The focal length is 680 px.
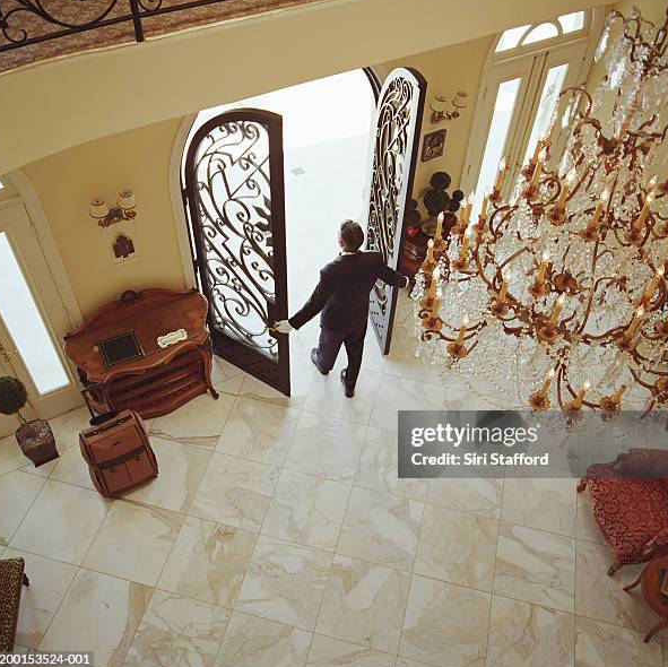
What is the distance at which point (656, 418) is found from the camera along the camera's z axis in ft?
19.4

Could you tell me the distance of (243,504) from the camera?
5608 mm

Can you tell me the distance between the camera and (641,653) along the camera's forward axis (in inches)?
194

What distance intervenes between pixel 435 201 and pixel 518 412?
2.24 m

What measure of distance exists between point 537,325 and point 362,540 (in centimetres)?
278

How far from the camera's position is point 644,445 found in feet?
20.2

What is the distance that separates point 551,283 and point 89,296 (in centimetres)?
371

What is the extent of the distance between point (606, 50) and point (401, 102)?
2915 mm

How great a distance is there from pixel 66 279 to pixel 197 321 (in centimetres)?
108

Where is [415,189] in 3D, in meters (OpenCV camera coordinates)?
(0.83, -1.47, 6.95)

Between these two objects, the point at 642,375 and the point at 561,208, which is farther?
the point at 642,375

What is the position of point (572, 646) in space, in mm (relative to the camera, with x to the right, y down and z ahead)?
(1737, 2276, 4970)

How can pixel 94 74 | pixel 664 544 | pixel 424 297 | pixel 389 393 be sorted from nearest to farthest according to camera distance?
pixel 94 74 < pixel 424 297 < pixel 664 544 < pixel 389 393

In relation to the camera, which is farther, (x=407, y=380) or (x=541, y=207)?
(x=407, y=380)

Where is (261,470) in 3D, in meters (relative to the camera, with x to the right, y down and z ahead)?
(-0.62, 1.17, 5.84)

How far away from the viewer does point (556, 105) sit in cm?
719

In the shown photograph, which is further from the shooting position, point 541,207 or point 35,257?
point 35,257

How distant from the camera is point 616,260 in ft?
13.7

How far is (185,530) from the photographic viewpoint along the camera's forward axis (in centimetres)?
543

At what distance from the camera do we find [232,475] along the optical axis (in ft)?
19.0

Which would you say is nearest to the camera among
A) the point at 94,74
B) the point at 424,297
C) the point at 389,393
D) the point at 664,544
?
the point at 94,74

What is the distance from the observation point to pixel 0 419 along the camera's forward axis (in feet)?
19.0

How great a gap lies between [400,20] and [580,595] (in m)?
4.28
